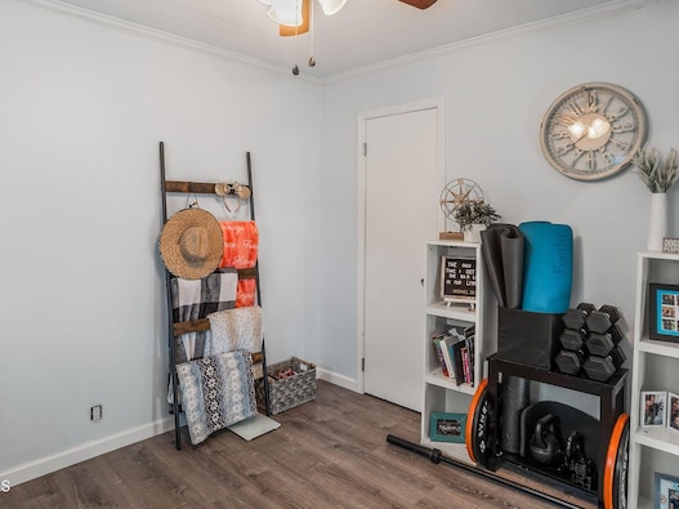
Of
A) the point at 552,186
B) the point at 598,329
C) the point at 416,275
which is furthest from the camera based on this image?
the point at 416,275

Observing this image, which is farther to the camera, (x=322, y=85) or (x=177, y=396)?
(x=322, y=85)

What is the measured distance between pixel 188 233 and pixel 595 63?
241 centimetres

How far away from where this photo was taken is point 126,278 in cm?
273

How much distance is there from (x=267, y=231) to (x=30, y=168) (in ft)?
5.19

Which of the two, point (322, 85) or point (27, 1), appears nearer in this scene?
point (27, 1)

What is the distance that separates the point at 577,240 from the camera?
2568mm

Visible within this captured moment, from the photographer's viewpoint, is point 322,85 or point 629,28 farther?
point 322,85

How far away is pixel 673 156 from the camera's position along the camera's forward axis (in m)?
2.18

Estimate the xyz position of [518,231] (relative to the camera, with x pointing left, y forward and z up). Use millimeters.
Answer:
(-903, 2409, 117)

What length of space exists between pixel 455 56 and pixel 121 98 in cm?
204

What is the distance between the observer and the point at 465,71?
2973mm

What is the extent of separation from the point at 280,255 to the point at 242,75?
4.34ft

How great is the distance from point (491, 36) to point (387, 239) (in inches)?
56.5

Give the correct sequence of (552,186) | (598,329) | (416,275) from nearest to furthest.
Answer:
(598,329)
(552,186)
(416,275)

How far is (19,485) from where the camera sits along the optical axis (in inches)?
92.7

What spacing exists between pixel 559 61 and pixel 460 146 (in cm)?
70

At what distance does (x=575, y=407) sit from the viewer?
2609mm

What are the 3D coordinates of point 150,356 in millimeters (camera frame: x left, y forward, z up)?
(1158, 2858, -621)

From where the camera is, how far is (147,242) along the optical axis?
9.22 feet

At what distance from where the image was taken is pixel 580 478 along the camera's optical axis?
234 centimetres

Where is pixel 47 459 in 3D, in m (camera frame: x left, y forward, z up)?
(1.54, 2.46, -1.08)

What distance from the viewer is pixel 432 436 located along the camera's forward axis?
9.47 ft
